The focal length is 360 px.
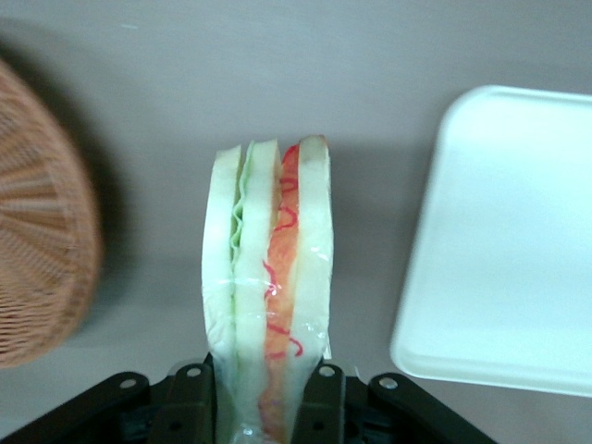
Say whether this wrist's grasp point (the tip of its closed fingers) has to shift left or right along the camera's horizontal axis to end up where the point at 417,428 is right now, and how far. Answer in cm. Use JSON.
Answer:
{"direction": "right", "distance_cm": 4.2}

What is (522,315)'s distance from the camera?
33.0 cm

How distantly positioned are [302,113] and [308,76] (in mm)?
27

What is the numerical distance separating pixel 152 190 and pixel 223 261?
0.675 feet

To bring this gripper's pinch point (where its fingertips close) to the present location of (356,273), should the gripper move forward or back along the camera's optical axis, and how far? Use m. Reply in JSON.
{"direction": "forward", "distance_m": 0.163}

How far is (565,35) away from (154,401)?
33.1 cm

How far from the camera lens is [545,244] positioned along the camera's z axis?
0.999 ft

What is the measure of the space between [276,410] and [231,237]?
2.39 inches

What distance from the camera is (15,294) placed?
335 mm

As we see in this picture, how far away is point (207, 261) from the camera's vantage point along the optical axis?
13.1cm

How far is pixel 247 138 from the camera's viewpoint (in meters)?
0.288

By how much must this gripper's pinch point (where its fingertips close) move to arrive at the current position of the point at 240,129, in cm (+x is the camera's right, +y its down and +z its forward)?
(-3.5, -13.0, 12.3)

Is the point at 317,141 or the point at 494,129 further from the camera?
the point at 494,129

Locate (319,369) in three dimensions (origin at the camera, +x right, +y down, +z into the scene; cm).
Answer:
(0.7, 4.7, 11.8)

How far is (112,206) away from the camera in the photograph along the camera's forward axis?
31.2 centimetres

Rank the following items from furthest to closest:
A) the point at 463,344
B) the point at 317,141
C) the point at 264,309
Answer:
the point at 463,344 → the point at 317,141 → the point at 264,309

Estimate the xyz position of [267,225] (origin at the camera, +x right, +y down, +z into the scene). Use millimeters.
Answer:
(-11, -1, 131)

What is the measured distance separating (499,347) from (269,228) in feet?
1.037

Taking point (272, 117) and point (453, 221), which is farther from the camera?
point (453, 221)

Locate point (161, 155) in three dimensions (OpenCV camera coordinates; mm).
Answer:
(-113, -58, 295)

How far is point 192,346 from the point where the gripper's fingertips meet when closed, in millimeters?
231

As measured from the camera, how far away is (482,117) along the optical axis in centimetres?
27.2

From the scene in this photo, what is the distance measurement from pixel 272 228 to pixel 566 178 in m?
0.274

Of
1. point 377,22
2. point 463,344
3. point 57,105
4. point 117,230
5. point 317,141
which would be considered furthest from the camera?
point 463,344

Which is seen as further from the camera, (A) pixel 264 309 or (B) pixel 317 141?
(B) pixel 317 141

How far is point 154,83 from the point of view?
0.905 ft

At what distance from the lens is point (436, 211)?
11.79 inches
